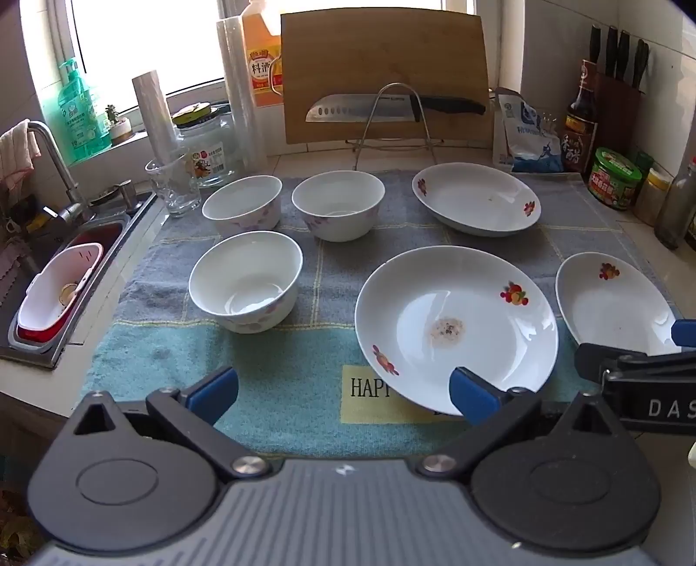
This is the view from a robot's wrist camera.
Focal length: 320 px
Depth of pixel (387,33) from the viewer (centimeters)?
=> Looks like 42.1 centimeters.
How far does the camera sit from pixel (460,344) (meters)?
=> The camera is 0.279 meters from pixel (460,344).
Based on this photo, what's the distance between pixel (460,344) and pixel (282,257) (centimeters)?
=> That's roughly 19.2 centimeters.
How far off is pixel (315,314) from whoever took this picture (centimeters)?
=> 32.2 centimeters or so.
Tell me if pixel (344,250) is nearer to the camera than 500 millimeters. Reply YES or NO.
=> YES
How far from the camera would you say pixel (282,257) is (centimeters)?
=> That's 32.4 centimeters.
